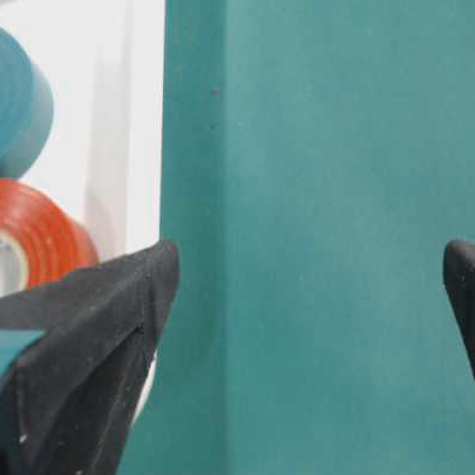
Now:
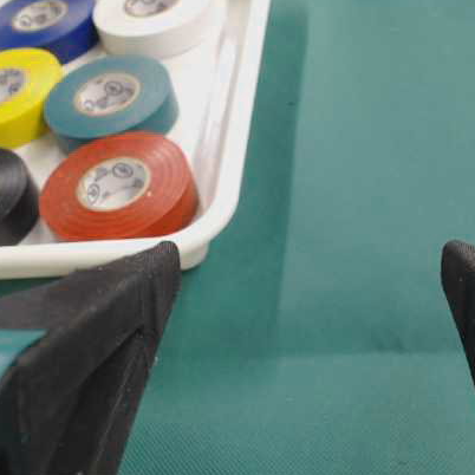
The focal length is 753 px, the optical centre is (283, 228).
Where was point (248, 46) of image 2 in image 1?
[141, 42]
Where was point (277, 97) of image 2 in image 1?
[191, 77]
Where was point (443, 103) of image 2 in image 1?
[427, 93]
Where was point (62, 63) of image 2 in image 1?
out of view
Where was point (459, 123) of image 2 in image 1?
[449, 134]
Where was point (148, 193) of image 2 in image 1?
hidden
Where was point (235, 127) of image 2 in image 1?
[137, 217]
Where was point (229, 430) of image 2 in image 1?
out of view
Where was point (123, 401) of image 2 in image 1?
on the gripper
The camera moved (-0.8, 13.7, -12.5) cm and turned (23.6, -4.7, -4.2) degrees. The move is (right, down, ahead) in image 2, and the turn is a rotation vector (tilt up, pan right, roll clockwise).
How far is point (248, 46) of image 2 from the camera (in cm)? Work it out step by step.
In image 1: (141, 42)
Lens distortion: small
Without the rotation = (141, 42) rotated by (-23.6, 4.7, 4.2) degrees = (209, 350)
Shift in y = 350 - 46 = 304 px
Pixels from centre = 350 - 228 = 122 px
Depth = (focal length * move down - pixels from centre * move ahead) / shift = (753 * 13.7 - 122 * (-12.5)) / 304 = (10316.1 - (-1525)) / 304 = 11841.1 / 304 = 39.0 cm
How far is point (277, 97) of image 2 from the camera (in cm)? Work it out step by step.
In image 1: (191, 77)
Lens distortion: small
Without the rotation = (191, 77) rotated by (-23.6, 4.7, 4.2) degrees = (254, 387)
Shift in y = 387 - 97 = 290 px
Pixels from centre = 387 - 228 = 159 px
Depth = (focal length * move down - pixels from centre * move ahead) / shift = (753 * 13.7 - 159 * (-12.5)) / 290 = (10316.1 - (-1987.5)) / 290 = 12303.6 / 290 = 42.4 cm
